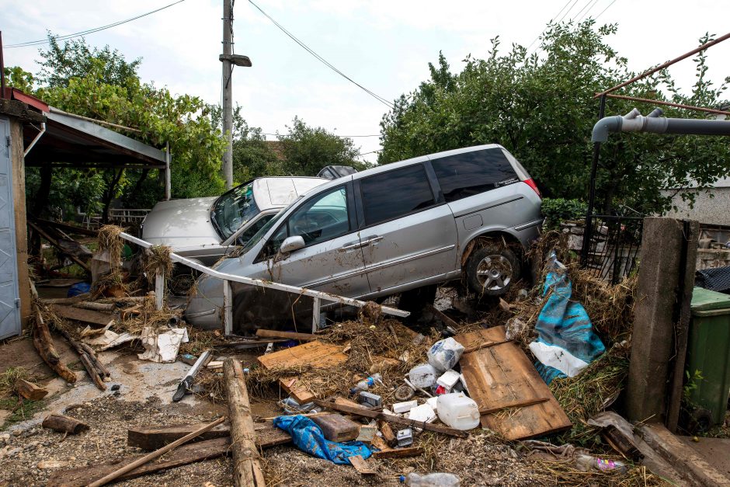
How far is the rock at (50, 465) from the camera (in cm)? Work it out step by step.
Endpoints: (36, 464), (67, 464)
Physical size ~ 22.1 cm
Size in pixels = 67 - 36 = 31 px
Focal length ~ 490 px
Distance = focal length * physical size / size in pixels = 490 * 22.1 / 31 = 349.3 cm
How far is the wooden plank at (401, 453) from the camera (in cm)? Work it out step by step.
Endpoints: (372, 456), (424, 450)
Physical size ~ 40.1 cm
Size in pixels = sqrt((424 - 372)**2 + (456 - 450)**2) = 52 px
Distance = focal length * physical size / size in pixels = 490 * 40.1 / 52 = 377.9 cm
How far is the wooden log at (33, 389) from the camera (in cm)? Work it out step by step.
Endpoints: (14, 383), (45, 397)
Physical size ~ 30.6 cm
Size in pixels = sqrt((45 - 14)**2 + (397 - 383)**2) = 34 px
Distance = focal length * physical size / size in pixels = 490 * 30.6 / 34 = 441.0 cm
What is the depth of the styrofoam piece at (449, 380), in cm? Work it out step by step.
Endpoints: (455, 371), (442, 386)
Physical size ~ 20.3 cm
Size in pixels = sqrt((455 - 442)**2 + (386 - 371)**2) = 20 px
Distance = focal length * physical size / size in pixels = 490 * 20.3 / 20 = 497.4 cm
